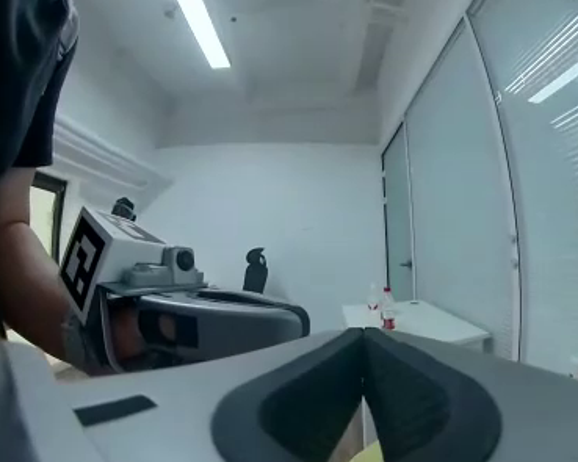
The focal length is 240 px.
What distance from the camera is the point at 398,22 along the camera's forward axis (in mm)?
1662

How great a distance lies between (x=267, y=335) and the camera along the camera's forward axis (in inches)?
5.65

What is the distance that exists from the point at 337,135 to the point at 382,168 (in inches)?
28.52

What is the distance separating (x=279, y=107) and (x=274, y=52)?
27.93 inches

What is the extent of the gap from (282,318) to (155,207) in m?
3.537

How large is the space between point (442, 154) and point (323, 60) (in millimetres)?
2200

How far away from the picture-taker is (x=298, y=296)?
2.779m

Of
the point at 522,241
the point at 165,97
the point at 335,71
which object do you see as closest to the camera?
the point at 522,241

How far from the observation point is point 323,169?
2.833 meters

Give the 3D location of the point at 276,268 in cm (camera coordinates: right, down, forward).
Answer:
(-15.1, 43.8, 284.4)

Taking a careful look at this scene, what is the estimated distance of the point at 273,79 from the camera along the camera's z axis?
2940 mm

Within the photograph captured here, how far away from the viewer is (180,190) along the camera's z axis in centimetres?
313.0

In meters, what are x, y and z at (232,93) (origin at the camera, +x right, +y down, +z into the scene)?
(-0.876, -1.893, 3.129)

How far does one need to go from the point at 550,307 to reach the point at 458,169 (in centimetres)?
82.7

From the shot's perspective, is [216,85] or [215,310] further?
[216,85]

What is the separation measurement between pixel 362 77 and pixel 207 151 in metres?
2.313

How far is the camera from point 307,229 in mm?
2816

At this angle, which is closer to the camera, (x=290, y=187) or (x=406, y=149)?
(x=406, y=149)

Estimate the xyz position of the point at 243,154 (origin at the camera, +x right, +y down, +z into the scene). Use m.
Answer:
(-0.602, -0.959, 3.018)

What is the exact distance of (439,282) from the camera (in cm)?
127.6

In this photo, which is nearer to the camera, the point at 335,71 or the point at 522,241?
the point at 522,241

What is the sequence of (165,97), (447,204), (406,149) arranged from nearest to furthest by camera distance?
(447,204) → (406,149) → (165,97)

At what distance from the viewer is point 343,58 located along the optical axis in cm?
239.1
